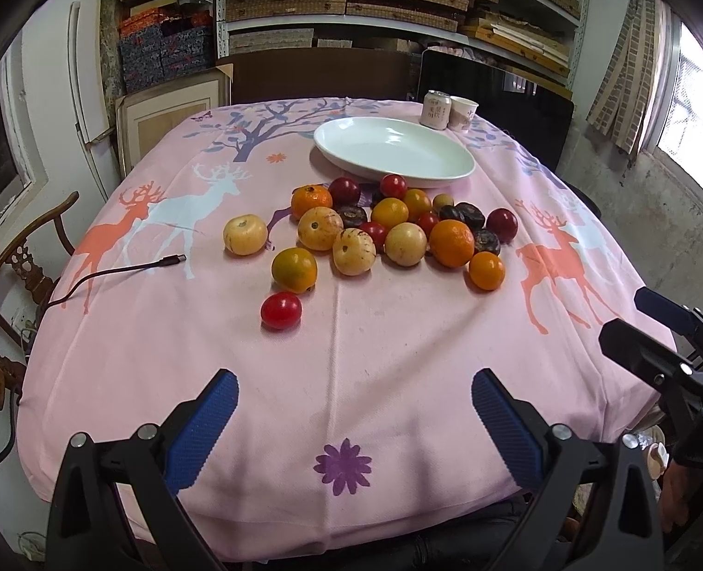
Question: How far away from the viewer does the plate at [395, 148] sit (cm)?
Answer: 45.0

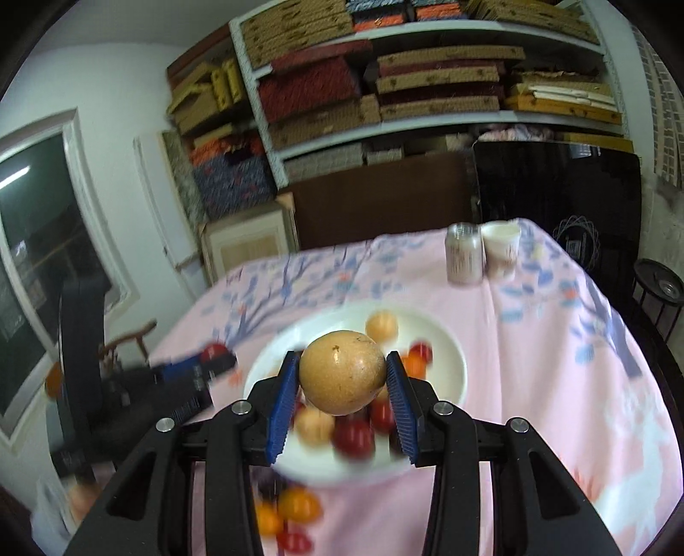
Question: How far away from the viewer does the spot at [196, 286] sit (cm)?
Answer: 144.3

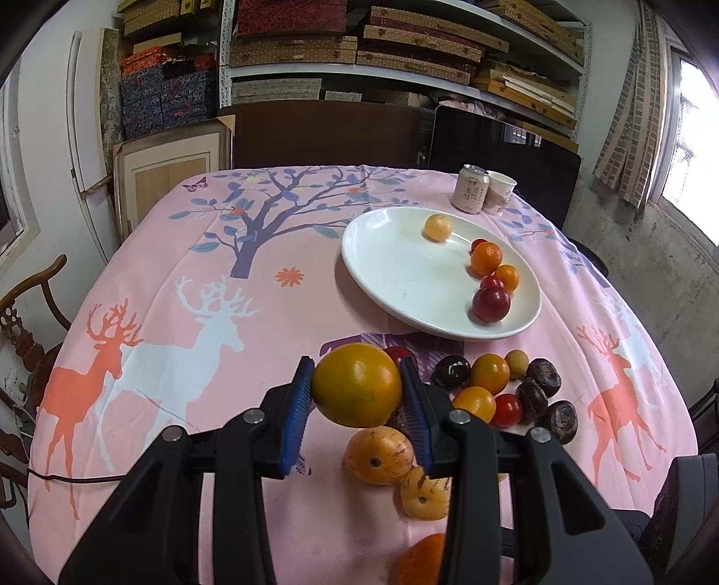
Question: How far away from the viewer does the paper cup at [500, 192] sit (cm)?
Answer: 48.6

